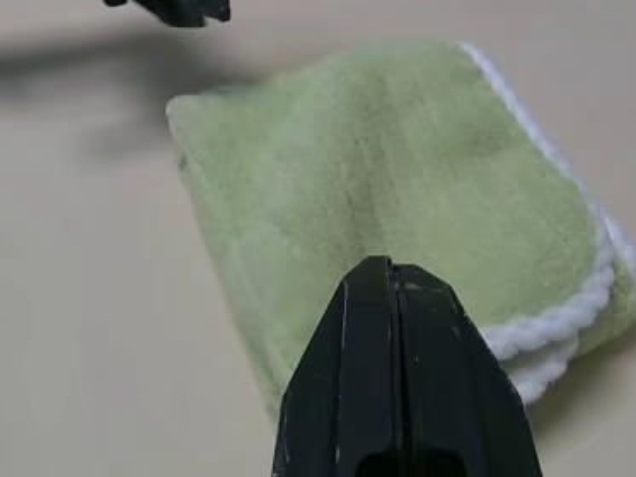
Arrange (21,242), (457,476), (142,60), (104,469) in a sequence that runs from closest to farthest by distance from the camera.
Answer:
(457,476) → (104,469) → (21,242) → (142,60)

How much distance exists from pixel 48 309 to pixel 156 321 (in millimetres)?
36

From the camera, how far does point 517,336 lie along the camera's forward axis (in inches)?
6.86

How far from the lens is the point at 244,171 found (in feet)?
0.819

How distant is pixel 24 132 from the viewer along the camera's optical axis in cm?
29.8

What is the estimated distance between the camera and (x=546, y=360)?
0.180 metres

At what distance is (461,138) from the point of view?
251 millimetres

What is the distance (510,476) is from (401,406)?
16mm

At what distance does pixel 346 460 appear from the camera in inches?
3.05

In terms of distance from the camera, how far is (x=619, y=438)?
19.2cm

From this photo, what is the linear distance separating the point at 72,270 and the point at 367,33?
9.27 inches

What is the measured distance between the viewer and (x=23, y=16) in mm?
392

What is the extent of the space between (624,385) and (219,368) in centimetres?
12.5

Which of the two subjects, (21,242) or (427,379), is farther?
(21,242)

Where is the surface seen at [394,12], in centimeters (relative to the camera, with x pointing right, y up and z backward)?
(4.9, 14.2, -42.1)

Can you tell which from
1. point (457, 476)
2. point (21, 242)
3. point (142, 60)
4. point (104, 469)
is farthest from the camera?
point (142, 60)

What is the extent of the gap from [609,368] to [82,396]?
161 millimetres

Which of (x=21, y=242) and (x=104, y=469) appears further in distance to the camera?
(x=21, y=242)

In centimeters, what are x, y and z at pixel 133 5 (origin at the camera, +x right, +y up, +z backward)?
(-11.2, 14.2, -40.7)

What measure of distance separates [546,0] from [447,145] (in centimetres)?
26.3

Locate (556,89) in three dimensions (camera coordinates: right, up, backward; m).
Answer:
(0.126, 0.079, -0.353)

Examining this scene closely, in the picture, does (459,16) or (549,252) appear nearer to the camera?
(549,252)

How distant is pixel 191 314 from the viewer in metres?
0.221
